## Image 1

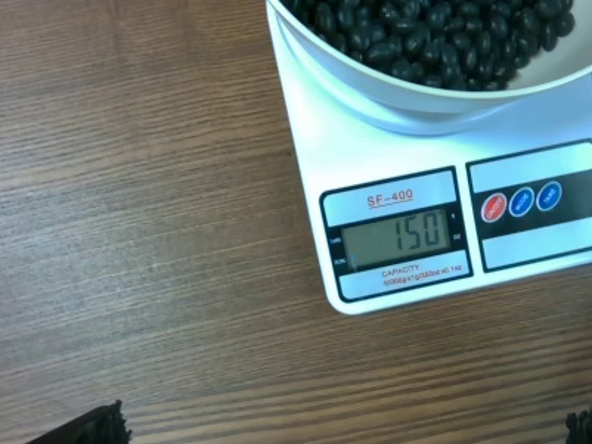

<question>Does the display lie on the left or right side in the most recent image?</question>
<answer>right</answer>
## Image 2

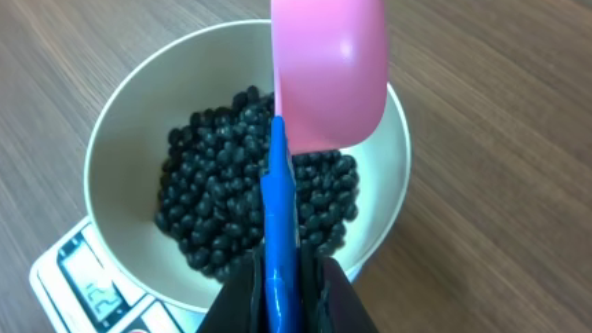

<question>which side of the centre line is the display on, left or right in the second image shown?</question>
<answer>left</answer>
